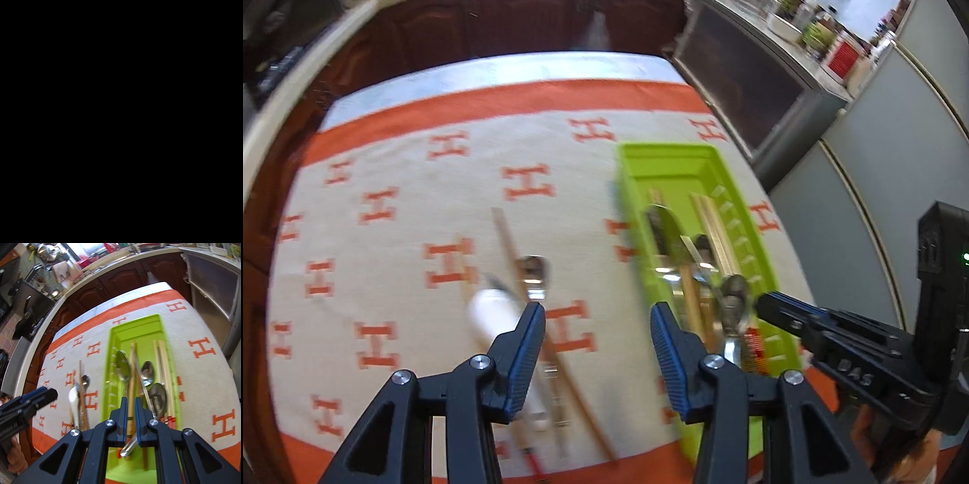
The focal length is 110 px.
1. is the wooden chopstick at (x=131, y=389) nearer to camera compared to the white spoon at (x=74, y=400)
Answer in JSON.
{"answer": true}
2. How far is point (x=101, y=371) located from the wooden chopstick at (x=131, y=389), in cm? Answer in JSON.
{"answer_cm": 10.6}
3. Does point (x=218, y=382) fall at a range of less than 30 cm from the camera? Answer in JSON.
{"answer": true}
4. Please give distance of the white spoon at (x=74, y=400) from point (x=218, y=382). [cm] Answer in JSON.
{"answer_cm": 30.2}
